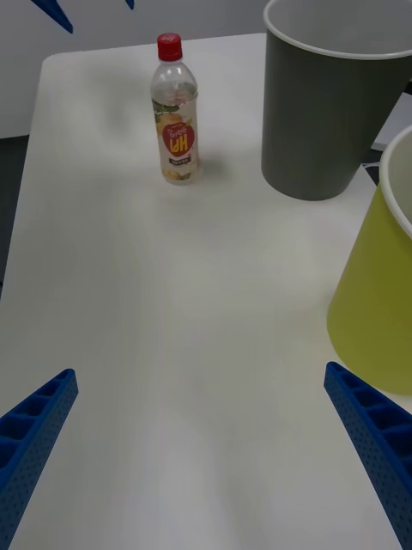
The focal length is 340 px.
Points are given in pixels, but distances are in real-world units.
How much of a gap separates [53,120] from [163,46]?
35.3 cm

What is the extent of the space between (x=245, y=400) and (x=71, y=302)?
0.818ft

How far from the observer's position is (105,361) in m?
0.40

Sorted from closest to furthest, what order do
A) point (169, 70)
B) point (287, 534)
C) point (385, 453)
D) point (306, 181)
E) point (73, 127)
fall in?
point (385, 453)
point (287, 534)
point (169, 70)
point (306, 181)
point (73, 127)

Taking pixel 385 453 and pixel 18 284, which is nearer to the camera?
pixel 385 453

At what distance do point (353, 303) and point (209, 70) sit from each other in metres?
0.70

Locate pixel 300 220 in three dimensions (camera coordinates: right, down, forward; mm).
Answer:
(158, -92, 541)

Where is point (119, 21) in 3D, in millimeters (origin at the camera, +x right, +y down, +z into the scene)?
(-368, -1137, 1482)

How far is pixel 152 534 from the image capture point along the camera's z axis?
312mm

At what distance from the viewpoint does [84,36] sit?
4.920ft

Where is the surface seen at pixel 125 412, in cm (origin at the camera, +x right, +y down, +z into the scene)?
(-8.4, 14.8, 36.9)

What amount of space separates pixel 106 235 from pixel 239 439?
329 millimetres

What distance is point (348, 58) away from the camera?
36.1 centimetres

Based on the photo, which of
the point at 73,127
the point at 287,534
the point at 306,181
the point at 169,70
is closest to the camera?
the point at 287,534

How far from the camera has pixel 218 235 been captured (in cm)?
51.3

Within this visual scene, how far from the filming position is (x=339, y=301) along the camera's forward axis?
0.39m

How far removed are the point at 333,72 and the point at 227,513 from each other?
48.1cm

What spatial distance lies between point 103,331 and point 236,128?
1.568ft

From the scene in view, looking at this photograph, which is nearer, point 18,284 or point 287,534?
point 287,534

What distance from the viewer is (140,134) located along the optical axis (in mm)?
644

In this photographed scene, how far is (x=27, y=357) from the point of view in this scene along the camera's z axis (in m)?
0.39

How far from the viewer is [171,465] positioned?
34.4 centimetres

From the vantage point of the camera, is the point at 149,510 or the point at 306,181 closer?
the point at 149,510
